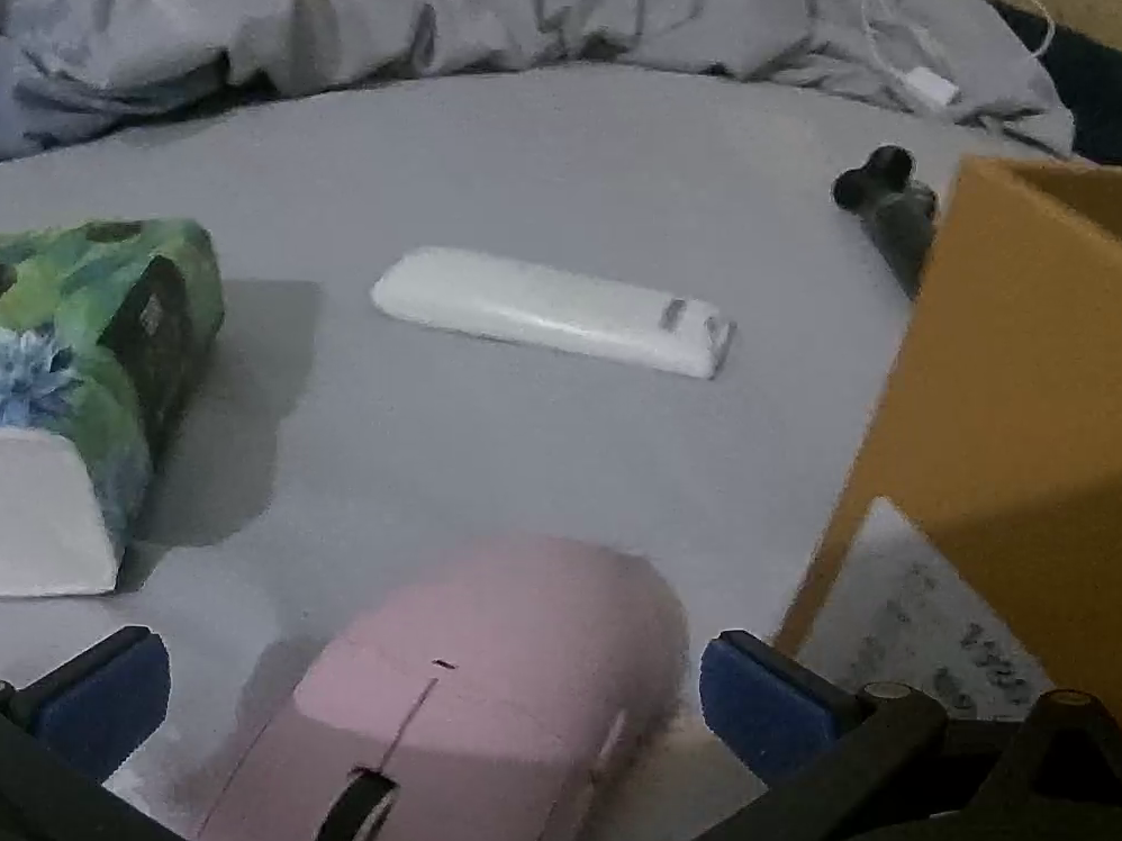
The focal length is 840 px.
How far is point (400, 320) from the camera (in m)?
0.292
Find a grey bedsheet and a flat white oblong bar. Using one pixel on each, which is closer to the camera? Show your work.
Grey bedsheet: at (533, 179), depth ≈ 42.6 cm
Flat white oblong bar: at (555, 314), depth ≈ 27.6 cm
Comparison: 27.6 < 42.6
Answer: flat white oblong bar
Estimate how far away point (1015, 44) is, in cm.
69.6
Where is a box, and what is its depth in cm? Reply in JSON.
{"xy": [1095, 392], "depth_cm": 7.9}
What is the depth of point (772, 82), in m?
0.691
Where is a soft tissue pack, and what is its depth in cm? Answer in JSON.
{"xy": [16, 404], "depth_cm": 16.1}
